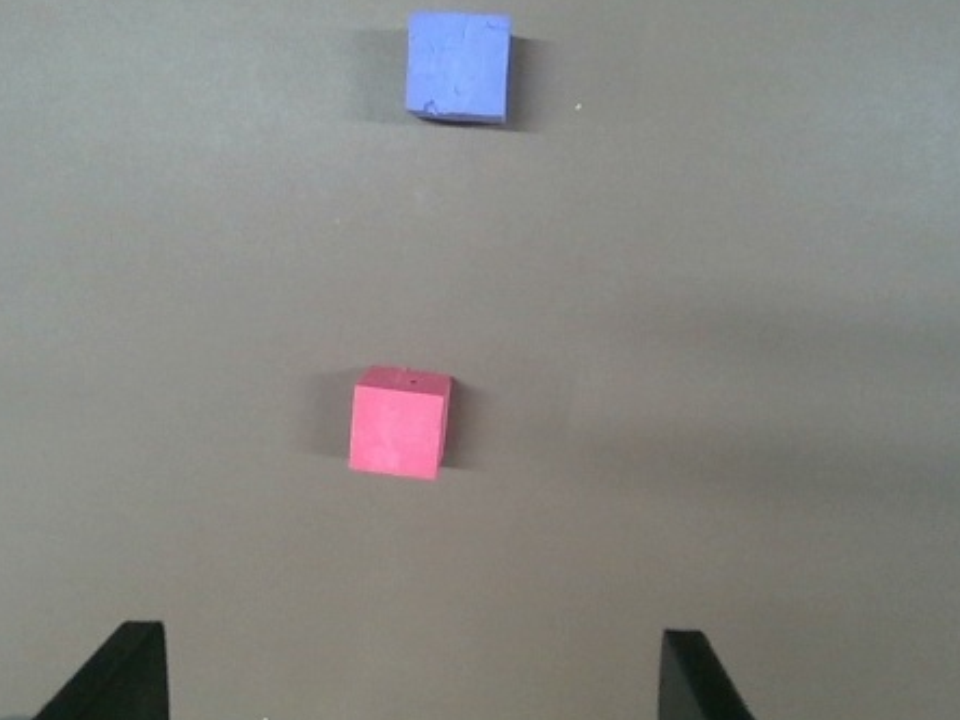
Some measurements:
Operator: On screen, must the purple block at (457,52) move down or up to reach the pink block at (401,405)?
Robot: down
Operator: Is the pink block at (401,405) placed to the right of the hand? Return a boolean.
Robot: false
